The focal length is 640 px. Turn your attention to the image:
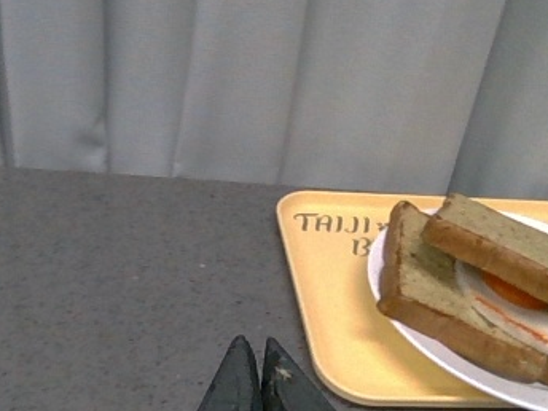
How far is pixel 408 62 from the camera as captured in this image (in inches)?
21.25

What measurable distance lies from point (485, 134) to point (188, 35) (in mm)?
282

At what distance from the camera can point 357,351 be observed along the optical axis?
42.7cm

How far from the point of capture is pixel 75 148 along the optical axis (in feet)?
1.834

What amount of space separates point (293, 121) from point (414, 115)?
0.336ft

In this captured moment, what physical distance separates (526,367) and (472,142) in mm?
263

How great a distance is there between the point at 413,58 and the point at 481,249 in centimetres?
19.3

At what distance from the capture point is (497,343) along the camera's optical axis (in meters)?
0.401

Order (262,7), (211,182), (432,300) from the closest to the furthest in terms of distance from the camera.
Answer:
(432,300) < (262,7) < (211,182)

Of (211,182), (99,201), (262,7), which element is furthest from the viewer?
(211,182)

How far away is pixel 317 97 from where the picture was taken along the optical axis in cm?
55.0

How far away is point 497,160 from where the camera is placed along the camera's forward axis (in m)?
0.615

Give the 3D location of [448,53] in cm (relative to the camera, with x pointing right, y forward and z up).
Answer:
(13.7, 53.7, 12.1)

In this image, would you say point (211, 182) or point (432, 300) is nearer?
point (432, 300)

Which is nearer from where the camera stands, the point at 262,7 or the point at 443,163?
the point at 262,7

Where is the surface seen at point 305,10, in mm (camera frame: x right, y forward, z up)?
(22, 505, 149)

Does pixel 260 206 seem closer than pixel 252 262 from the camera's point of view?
No

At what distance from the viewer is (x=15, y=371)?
365mm

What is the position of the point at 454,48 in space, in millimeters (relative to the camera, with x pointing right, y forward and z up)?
(142, 536, 124)

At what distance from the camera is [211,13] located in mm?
495

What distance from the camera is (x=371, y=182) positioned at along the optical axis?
1.969 ft

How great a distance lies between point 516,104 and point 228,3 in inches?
10.58

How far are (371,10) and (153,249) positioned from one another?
0.822ft
